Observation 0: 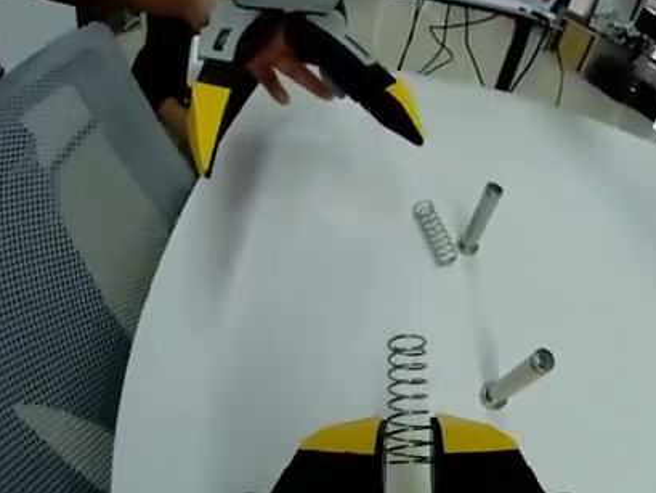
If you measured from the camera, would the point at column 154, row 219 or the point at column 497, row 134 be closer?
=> The point at column 154, row 219
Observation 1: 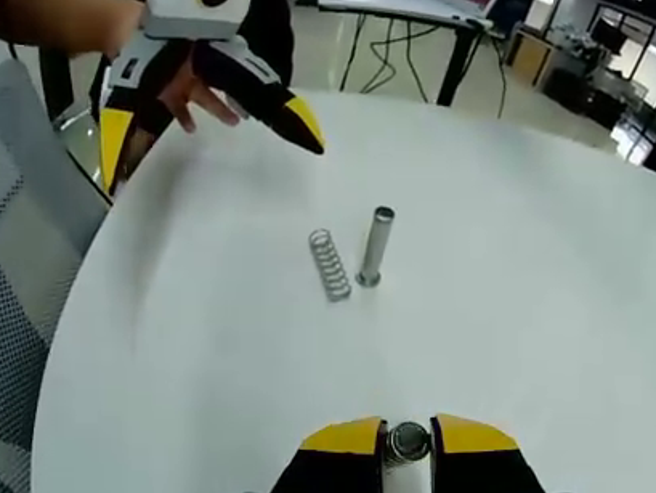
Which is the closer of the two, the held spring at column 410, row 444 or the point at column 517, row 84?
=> The held spring at column 410, row 444
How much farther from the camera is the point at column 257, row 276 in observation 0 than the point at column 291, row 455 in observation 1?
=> 7.6 cm
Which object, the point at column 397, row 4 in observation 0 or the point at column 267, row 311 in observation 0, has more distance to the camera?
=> The point at column 397, row 4 in observation 0
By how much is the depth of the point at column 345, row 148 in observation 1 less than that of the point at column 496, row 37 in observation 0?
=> 267.8 cm
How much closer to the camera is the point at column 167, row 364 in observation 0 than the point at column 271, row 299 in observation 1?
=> 3.1 cm
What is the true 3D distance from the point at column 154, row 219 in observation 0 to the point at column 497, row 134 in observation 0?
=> Approx. 37.6 cm
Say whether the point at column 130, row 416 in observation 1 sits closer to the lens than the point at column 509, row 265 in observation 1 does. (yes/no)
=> Yes
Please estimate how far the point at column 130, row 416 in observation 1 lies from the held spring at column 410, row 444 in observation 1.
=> Approx. 14.7 cm
